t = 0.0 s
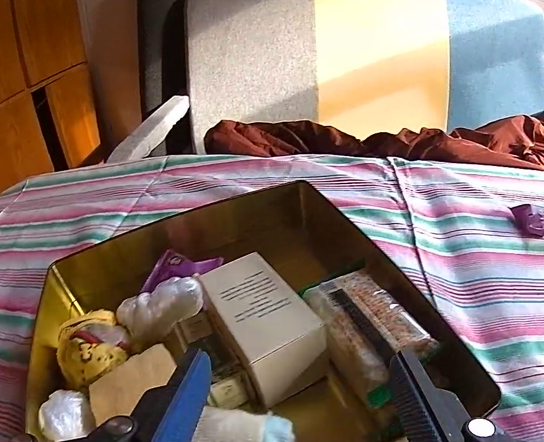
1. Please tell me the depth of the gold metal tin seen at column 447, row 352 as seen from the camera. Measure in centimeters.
18.9
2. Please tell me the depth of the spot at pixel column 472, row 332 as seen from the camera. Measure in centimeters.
24.4
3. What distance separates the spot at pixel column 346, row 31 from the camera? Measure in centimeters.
86.9
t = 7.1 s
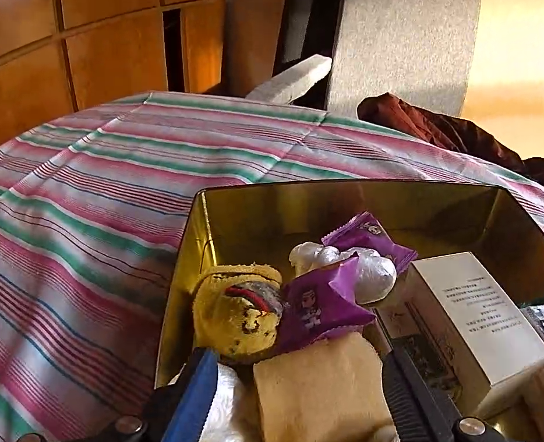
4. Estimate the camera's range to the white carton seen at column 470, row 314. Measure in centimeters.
16.6
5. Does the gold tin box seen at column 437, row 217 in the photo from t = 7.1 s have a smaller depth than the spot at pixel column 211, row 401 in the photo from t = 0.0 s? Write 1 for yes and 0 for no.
0
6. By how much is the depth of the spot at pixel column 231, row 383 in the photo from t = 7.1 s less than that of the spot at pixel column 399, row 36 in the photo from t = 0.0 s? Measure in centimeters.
68.7
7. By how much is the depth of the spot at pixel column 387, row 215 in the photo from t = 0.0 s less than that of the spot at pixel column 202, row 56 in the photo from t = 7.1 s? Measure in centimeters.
75.4
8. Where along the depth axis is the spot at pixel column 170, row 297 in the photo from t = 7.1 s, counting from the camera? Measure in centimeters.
19.0
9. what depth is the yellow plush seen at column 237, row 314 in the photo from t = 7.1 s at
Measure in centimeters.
18.0
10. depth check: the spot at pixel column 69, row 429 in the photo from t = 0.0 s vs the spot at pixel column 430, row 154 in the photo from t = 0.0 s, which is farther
spot at pixel column 430, row 154 in the photo from t = 0.0 s
